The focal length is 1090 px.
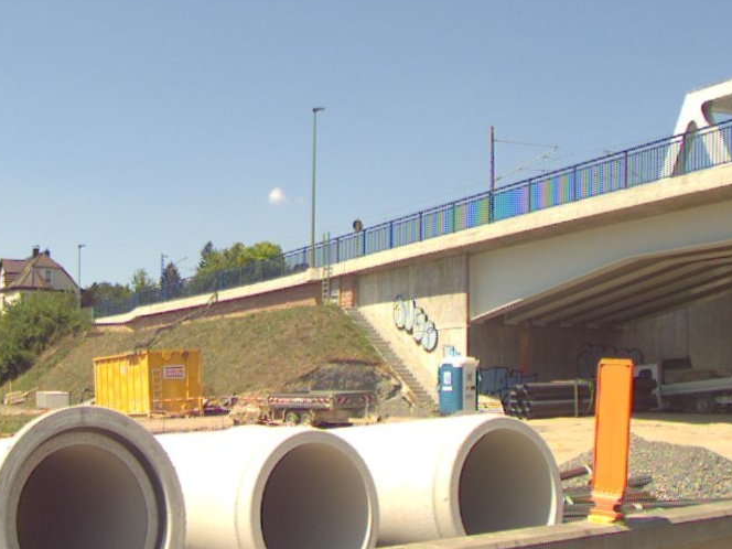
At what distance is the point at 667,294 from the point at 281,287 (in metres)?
20.5

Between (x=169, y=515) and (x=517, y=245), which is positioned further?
(x=517, y=245)

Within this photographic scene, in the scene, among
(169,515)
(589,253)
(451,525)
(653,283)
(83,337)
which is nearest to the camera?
(169,515)

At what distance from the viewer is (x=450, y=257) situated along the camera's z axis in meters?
48.6

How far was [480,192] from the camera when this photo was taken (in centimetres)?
4547

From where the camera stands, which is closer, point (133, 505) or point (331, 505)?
point (133, 505)

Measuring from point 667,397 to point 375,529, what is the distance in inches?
1617

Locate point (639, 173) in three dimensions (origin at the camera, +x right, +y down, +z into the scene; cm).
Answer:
(855, -304, 3806)

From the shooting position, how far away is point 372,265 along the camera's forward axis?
176 feet

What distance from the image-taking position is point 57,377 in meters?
68.6

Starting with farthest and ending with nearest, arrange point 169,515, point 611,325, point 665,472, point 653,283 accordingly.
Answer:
point 611,325
point 653,283
point 665,472
point 169,515

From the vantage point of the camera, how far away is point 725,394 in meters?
44.9

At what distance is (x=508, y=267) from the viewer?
4607cm

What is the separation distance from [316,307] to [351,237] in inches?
183

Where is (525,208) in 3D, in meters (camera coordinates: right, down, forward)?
(5.65, -2.26, 42.77)

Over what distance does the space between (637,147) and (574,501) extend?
26.2 m

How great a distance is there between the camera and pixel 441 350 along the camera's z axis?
48698 millimetres

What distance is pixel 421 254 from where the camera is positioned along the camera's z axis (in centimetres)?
5000

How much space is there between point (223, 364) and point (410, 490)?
43.5 m

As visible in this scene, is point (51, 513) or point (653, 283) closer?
point (51, 513)

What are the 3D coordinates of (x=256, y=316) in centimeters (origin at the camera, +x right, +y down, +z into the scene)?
(-561, 206, 5545)

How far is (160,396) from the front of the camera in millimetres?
42165

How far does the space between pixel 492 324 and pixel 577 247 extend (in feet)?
21.4
